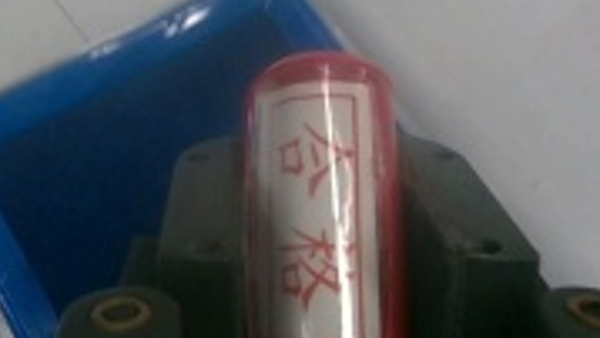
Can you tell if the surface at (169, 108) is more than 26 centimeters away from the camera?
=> no
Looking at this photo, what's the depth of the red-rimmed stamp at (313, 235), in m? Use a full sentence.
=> The red-rimmed stamp at (313, 235) is at a depth of 0.089 meters.
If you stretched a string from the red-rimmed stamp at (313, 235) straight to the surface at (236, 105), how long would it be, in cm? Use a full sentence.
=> Measured in 3D, the distance from the red-rimmed stamp at (313, 235) to the surface at (236, 105) is 6.2 centimeters.
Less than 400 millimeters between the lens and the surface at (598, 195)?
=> yes
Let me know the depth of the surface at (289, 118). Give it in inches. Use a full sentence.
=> In camera coordinates, the surface at (289, 118) has a depth of 3.7 inches.
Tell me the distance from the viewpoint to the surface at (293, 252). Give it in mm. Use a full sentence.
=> The surface at (293, 252) appears at a camera distance of 89 millimeters.
